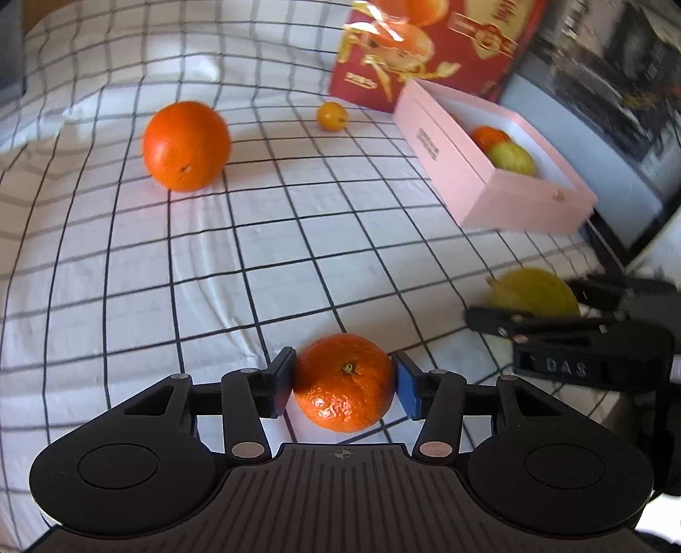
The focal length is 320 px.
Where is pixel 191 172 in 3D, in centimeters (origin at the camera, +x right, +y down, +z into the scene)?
(-10.2, -7.4, 19.1)

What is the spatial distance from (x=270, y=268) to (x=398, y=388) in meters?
0.117

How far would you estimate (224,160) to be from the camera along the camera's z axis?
0.214 metres

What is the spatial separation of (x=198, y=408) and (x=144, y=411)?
19 millimetres

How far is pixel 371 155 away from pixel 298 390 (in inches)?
10.17

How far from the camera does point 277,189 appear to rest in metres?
0.249

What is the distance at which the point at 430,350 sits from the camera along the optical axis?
19.4cm

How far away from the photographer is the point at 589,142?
0.990 feet

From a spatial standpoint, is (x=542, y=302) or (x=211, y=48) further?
(x=211, y=48)

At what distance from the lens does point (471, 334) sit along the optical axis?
0.682 feet

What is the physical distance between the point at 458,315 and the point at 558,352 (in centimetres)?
10.0

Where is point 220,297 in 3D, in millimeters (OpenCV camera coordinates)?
(-72, 10, 183)

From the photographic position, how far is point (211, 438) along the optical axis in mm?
133

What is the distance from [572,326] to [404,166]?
241 mm

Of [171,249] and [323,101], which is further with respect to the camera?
[323,101]

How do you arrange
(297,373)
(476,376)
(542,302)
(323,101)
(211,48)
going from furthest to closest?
(323,101) → (211,48) → (476,376) → (542,302) → (297,373)

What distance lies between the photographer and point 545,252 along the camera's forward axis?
293mm

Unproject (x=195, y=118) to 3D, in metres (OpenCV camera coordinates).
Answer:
(-0.100, -0.112, 0.183)

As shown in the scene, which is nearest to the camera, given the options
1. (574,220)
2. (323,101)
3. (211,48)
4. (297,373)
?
(297,373)

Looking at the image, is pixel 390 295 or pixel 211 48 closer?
pixel 390 295

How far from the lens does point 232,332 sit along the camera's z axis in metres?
0.172

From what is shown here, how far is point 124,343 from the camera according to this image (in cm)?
14.9

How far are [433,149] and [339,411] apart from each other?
275mm
